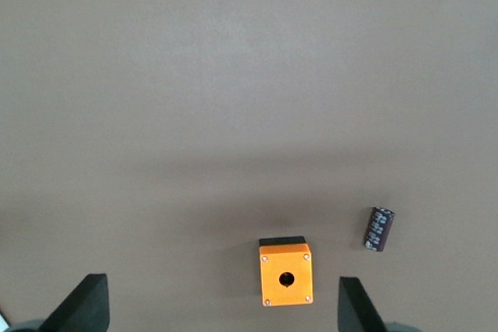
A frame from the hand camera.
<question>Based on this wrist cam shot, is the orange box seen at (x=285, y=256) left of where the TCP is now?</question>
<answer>No.</answer>
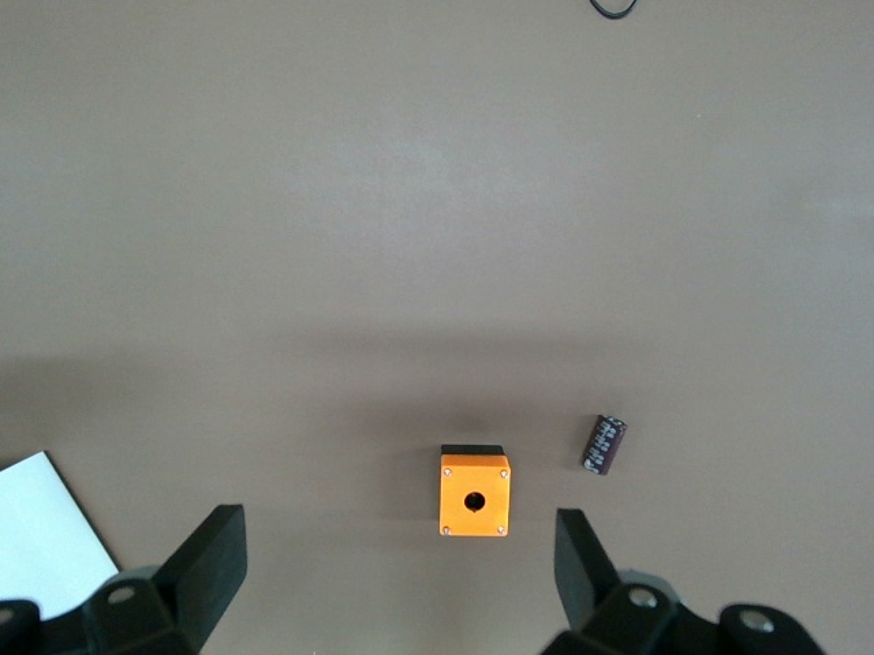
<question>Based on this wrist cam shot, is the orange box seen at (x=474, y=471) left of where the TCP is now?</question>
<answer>No.</answer>
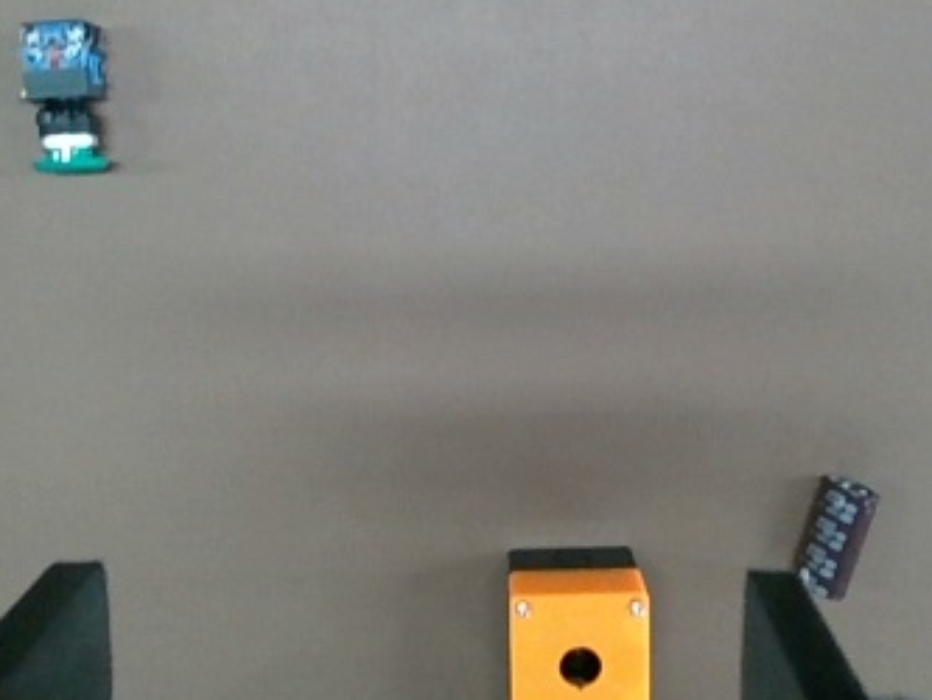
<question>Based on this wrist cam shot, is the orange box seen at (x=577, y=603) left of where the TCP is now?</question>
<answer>No.</answer>
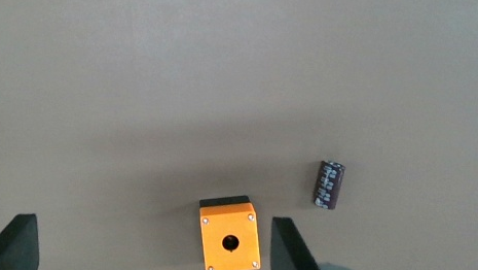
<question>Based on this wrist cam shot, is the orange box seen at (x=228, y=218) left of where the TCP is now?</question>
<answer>No.</answer>
